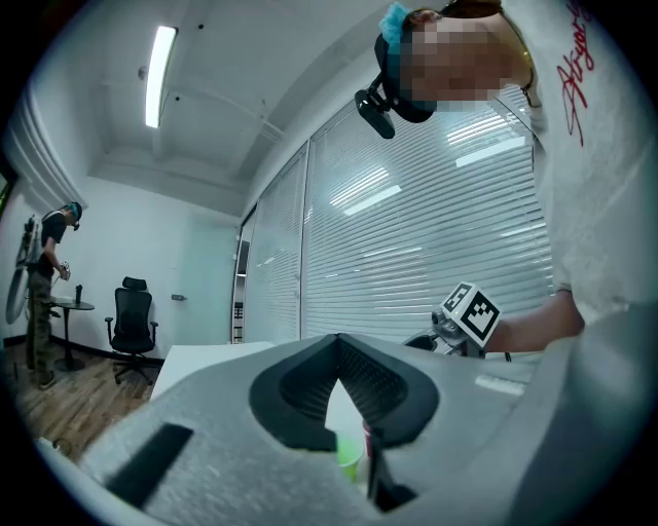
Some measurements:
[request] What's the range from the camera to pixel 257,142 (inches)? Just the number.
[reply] 81.0
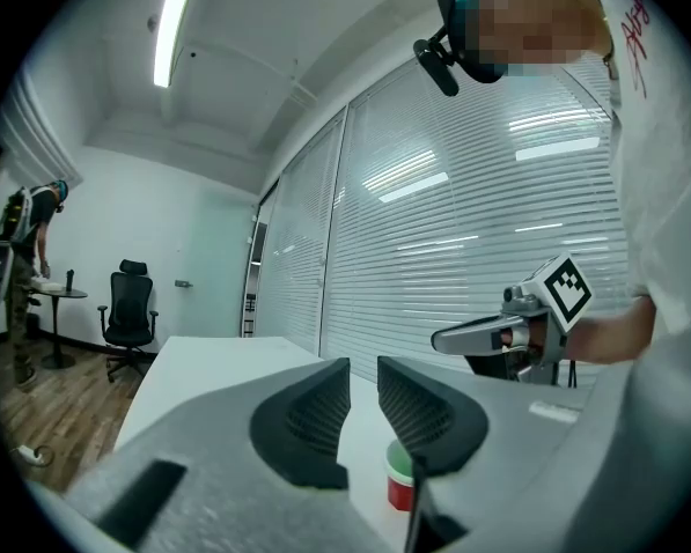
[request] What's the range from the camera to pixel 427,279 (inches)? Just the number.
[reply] 18.1
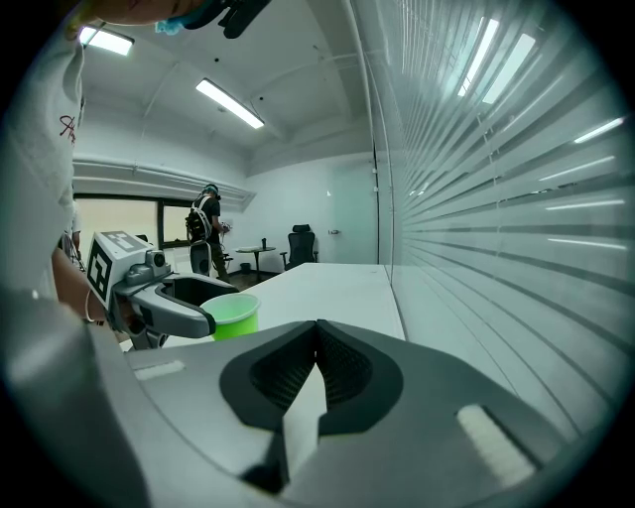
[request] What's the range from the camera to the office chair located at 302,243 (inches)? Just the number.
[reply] 112.0
